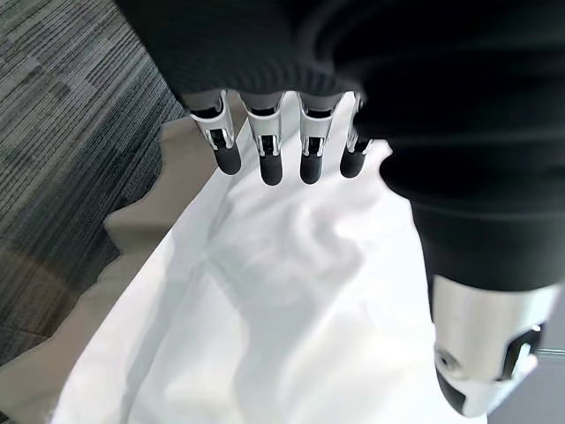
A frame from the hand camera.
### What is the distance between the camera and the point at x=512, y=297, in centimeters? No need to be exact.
Somewhere near 5 cm.

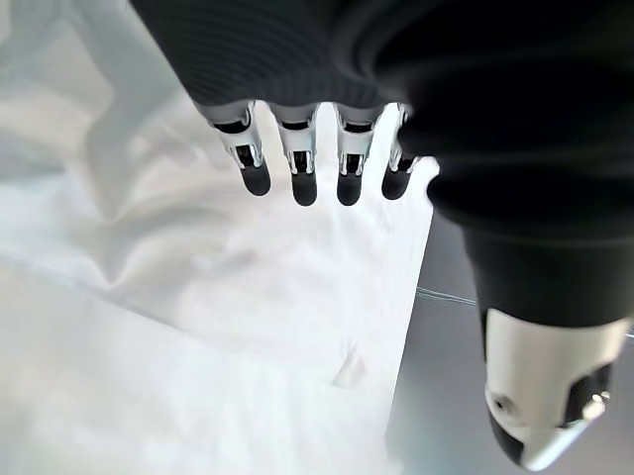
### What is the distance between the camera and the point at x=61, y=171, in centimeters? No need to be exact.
Somewhere near 14 cm.

